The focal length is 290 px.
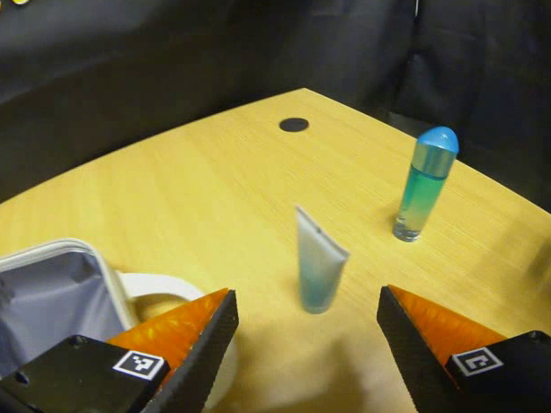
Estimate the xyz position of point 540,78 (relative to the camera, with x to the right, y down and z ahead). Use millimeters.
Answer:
(693, -364, 426)

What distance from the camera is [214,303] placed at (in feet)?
0.427

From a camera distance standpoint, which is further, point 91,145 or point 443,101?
point 443,101

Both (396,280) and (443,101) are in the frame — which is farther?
(443,101)

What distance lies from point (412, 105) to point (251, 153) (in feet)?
1.780

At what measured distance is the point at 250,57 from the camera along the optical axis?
1.560 ft

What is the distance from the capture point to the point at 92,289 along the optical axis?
0.253m

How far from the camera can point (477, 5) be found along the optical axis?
1.336 feet

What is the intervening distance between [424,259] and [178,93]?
0.485 metres

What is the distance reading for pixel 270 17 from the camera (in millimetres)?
429

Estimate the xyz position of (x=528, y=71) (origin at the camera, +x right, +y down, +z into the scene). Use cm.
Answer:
(66.4, -38.8, 44.1)

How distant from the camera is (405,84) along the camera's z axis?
0.688m

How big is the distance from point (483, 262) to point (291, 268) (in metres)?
0.233

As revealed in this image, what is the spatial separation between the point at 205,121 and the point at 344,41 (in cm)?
38.5

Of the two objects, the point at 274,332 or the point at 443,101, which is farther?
the point at 443,101

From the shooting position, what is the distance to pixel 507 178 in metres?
0.671

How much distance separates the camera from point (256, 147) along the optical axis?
0.460 m
